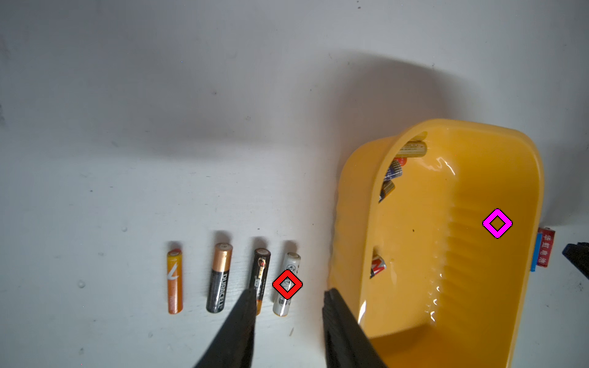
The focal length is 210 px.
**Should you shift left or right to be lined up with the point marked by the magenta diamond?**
Right

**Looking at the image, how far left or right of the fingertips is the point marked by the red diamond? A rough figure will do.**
4 mm to the left

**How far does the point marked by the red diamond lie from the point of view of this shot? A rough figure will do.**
172 mm

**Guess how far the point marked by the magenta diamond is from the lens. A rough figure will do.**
190 mm

